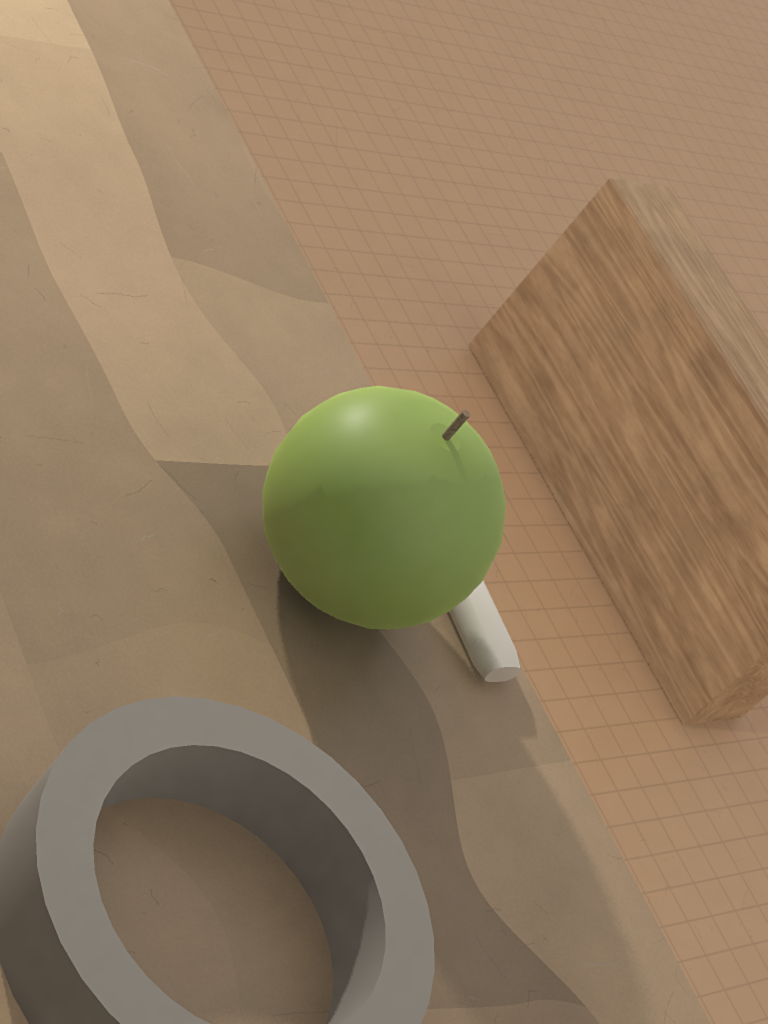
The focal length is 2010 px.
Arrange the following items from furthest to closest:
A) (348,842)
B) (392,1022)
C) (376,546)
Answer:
(376,546), (348,842), (392,1022)

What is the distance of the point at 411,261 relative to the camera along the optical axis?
2382 millimetres

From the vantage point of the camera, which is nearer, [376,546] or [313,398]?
[376,546]

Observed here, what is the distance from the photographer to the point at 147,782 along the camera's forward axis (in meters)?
0.484

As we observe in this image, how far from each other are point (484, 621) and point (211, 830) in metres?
0.128

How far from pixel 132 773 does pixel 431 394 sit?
1772 millimetres

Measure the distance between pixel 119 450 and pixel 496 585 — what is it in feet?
5.007

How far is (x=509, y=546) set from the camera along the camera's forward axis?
6.996 ft

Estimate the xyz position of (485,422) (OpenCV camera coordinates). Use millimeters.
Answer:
(114, -100, 2254)

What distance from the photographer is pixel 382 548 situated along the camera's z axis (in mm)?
530

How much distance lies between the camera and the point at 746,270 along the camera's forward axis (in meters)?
2.858

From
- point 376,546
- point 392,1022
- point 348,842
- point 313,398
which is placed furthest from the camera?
point 313,398

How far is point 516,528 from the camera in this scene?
216.0 cm

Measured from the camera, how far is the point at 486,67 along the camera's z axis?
2.810 metres

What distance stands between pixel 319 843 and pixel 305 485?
0.098 meters

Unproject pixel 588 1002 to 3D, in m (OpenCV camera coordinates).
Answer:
(0.054, 0.129, 0.531)

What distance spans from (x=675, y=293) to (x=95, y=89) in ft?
4.871

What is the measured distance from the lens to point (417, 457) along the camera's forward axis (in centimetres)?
53.4

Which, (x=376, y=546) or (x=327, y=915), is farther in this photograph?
(x=376, y=546)

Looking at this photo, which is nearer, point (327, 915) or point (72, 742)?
point (72, 742)

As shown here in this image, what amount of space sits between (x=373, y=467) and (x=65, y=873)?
14.8 cm

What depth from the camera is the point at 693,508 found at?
208.4 centimetres

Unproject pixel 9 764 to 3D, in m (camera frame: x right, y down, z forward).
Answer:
(-0.088, 0.060, 0.475)
